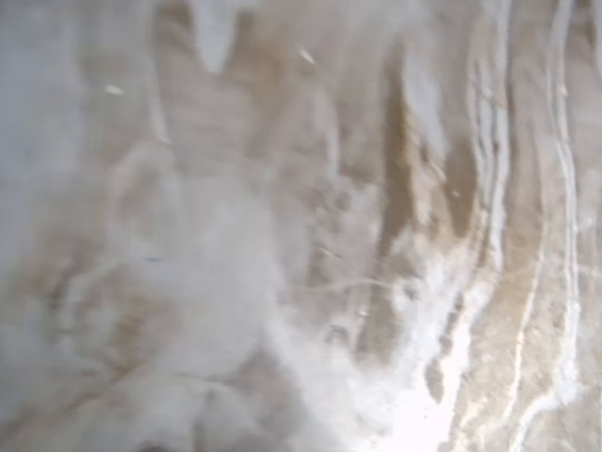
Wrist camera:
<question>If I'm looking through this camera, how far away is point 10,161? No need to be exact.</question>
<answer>Looks like 12 cm.</answer>
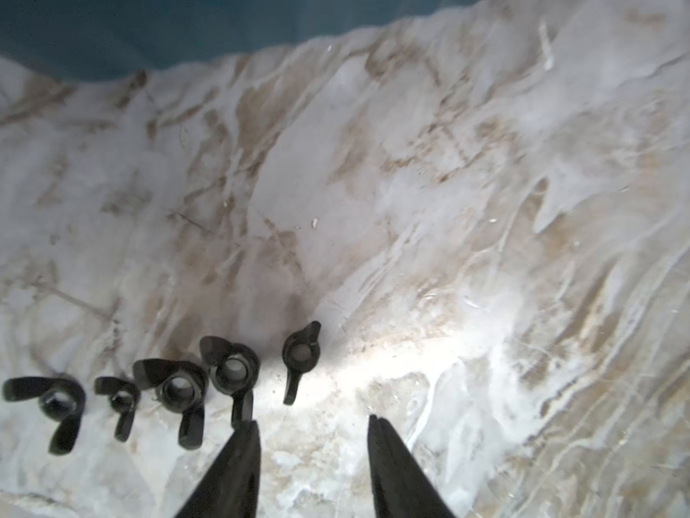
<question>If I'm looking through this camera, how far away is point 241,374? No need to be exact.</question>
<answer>Looks like 12 cm.</answer>
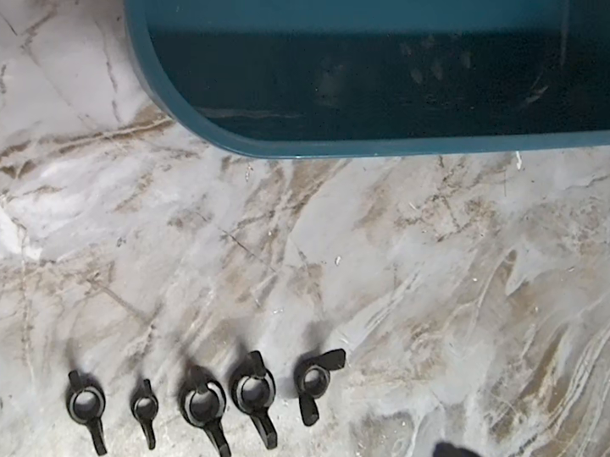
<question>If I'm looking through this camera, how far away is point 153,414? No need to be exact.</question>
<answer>Looks like 24 cm.</answer>
